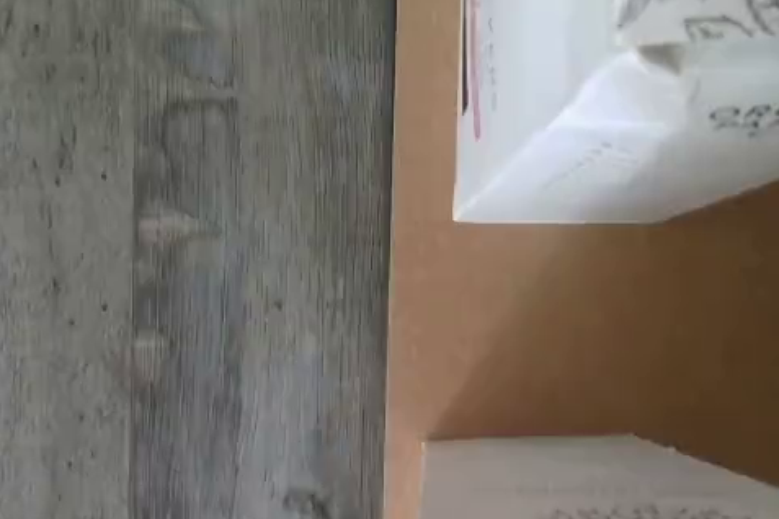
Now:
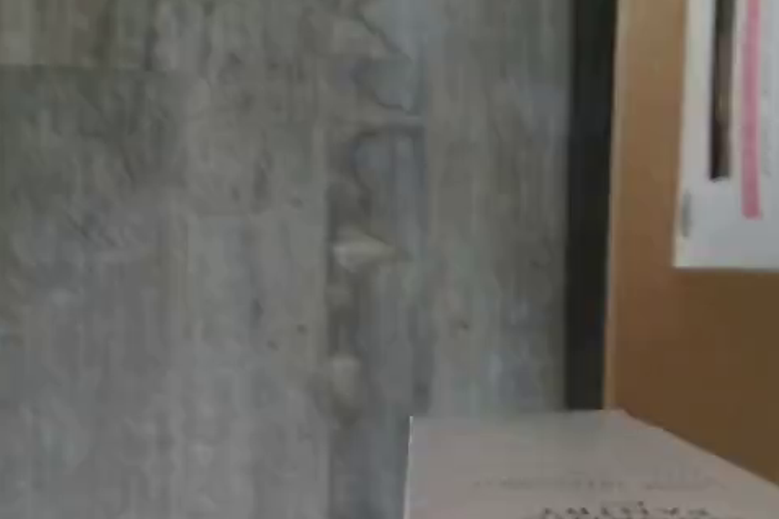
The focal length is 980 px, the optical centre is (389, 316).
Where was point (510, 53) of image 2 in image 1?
[324, 28]
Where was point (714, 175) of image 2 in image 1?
[464, 107]
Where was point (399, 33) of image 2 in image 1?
[209, 7]
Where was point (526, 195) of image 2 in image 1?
[342, 171]
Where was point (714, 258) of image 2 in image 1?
[468, 193]
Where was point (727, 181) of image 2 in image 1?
[469, 108]
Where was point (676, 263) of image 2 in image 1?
[455, 215]
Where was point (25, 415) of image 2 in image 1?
out of view
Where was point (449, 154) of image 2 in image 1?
[262, 128]
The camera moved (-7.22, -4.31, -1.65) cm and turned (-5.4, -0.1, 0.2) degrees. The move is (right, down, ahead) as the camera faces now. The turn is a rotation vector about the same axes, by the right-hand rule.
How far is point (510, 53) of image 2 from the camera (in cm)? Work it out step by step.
Match in image 1: (324, 28)
Lens distortion: small
Without the rotation = (324, 28) rotated by (5.4, 0.1, -0.2) degrees = (322, -75)
Shift in x = 322 - 510 = -188 px
Pixels from centre = 322 - 389 = -67 px
Depth = (focal length * move right - pixels from centre * move ahead) / shift = (980 * (-7.22) - (-67) * (-1.65)) / (-188) = (-7075.6 - 110.55) / (-188) = -7186.15 / (-188) = 38.2 cm
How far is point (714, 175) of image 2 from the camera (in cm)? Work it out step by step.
Match in image 1: (464, 107)
Lens distortion: small
Without the rotation = (464, 107) rotated by (5.4, 0.1, -0.2) degrees = (467, 8)
Shift in x = 467 - 714 = -247 px
Pixels from centre = 467 - 389 = 78 px
Depth = (focal length * move right - pixels from centre * move ahead) / shift = (980 * (-7.22) - 78 * (-1.65)) / (-247) = (-7075.6 - (-128.7)) / (-247) = -6946.9 / (-247) = 28.1 cm
